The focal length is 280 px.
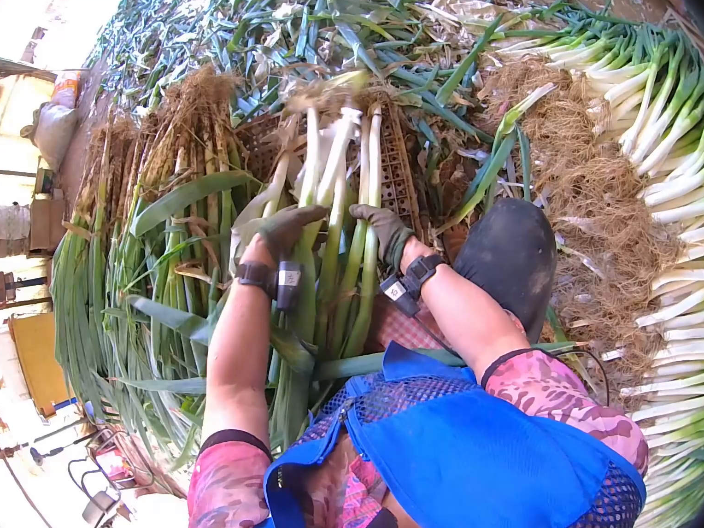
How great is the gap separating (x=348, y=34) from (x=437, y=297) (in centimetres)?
85.5

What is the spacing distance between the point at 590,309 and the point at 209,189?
91.9cm

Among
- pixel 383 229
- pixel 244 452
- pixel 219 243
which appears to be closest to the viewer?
pixel 244 452

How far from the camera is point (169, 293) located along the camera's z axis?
1.508 ft

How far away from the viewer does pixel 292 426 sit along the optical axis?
14.56 inches

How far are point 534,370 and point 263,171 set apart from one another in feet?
2.270

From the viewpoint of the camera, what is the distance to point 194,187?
0.486 metres

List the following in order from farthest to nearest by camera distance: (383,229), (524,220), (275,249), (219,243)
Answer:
1. (219,243)
2. (383,229)
3. (275,249)
4. (524,220)

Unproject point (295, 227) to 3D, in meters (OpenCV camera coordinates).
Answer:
(-0.087, -0.056, 0.425)

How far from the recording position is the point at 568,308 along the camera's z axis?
57.1 centimetres

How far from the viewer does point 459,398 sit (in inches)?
8.92

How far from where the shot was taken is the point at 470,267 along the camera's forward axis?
390mm

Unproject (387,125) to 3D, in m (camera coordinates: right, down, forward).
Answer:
(0.081, -0.313, 0.586)

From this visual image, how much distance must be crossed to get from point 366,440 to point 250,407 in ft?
0.500

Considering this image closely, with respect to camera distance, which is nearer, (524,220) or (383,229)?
(524,220)

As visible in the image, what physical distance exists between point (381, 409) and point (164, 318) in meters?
0.415

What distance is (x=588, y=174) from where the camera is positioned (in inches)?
17.44

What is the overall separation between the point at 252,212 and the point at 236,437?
1.449ft

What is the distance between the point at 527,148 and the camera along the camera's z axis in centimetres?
62.9

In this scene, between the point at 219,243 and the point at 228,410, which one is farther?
the point at 219,243

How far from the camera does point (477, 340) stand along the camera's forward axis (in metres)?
0.324

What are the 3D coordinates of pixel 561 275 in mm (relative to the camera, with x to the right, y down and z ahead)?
(574, 31, 618)

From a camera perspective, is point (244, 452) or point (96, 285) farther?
point (96, 285)
